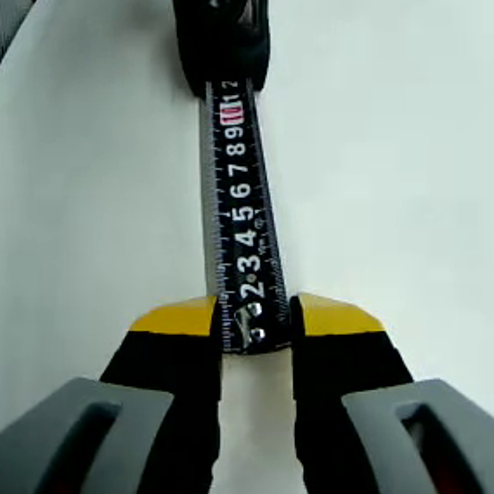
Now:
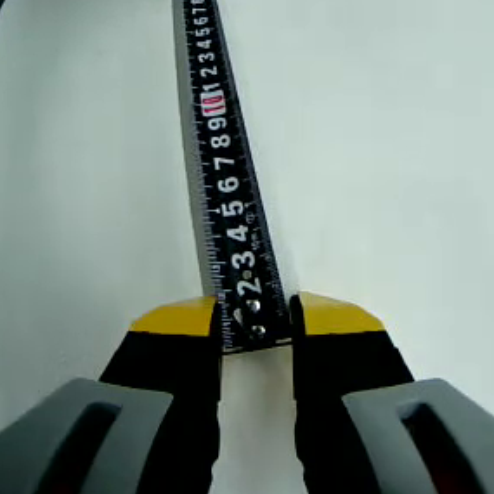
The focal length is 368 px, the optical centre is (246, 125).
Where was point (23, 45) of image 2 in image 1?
[5, 173]
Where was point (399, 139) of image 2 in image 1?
[475, 375]
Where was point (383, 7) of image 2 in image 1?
[476, 165]
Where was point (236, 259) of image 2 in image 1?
moved
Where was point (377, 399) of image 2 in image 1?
on the gripper
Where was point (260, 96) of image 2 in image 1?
hidden
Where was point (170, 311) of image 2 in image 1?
on the gripper
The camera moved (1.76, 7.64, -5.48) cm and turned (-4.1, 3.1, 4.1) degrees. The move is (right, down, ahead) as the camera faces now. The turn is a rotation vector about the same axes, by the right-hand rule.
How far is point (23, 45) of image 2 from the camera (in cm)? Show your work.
In image 1: (5, 173)
Lens distortion: too large to triangulate
Estimated depth ≈ 21.1 cm
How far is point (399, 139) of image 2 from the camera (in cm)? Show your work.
In image 1: (475, 375)
Lens distortion: too large to triangulate
Estimated depth ≈ 16.2 cm
